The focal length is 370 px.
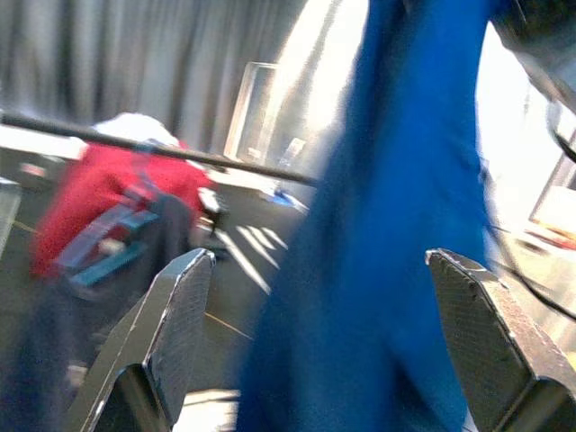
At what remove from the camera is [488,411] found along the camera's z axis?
0.077 meters

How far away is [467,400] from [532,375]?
26 mm

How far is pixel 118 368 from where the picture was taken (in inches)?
2.64

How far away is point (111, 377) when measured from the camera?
2.60 inches

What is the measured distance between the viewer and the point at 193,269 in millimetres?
94

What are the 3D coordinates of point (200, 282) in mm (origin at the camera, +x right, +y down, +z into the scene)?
(-25, 19, 100)

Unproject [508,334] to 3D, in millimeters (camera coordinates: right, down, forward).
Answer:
(43, 24, 72)

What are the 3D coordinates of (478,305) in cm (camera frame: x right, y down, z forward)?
(4.3, 2.1, 8.3)

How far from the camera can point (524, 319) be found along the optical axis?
76 mm

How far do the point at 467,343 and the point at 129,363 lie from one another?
75mm

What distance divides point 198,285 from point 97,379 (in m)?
0.035

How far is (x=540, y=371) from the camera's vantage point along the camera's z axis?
6.5 cm

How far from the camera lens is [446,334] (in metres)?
0.099

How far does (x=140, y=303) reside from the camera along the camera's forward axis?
83 mm

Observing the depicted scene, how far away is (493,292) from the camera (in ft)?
0.269
